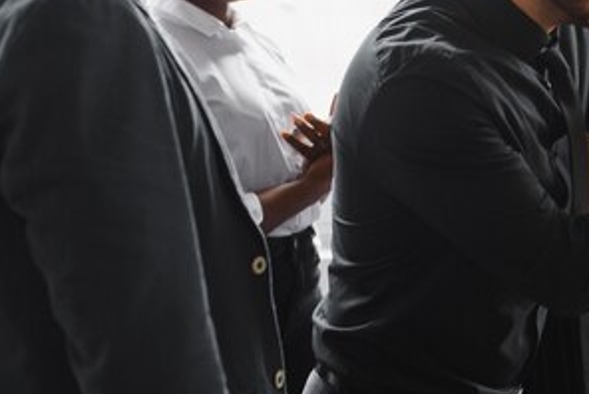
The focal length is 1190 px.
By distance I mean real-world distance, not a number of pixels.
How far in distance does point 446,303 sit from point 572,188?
198 millimetres

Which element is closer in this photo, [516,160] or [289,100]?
[516,160]

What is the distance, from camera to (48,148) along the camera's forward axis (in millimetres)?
786

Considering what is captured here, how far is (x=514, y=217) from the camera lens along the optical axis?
1.09 m

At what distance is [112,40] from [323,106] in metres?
1.71

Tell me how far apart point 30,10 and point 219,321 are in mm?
284

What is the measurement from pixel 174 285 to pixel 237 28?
118 cm

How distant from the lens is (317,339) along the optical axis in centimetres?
134

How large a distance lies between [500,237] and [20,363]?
0.46 meters

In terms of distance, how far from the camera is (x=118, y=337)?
802 millimetres

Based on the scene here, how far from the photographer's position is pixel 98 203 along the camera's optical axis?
2.59 ft

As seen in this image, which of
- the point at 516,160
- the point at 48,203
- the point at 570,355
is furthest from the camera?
the point at 570,355

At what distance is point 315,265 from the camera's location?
187 cm

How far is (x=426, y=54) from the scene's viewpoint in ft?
3.70

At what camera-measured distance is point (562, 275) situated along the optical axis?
3.58 feet

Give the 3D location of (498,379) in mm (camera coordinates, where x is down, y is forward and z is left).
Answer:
(193, 1251, -216)

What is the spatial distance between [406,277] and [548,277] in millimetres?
177

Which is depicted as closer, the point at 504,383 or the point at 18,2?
the point at 18,2

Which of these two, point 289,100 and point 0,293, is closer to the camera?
point 0,293

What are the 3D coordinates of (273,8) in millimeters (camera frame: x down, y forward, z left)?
(-390, 2466, 43)

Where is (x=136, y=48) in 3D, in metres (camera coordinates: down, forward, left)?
(-0.10, 0.81, 0.11)

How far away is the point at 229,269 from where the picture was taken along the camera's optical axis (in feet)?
3.03

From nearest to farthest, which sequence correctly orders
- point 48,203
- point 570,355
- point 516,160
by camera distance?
point 48,203 < point 516,160 < point 570,355
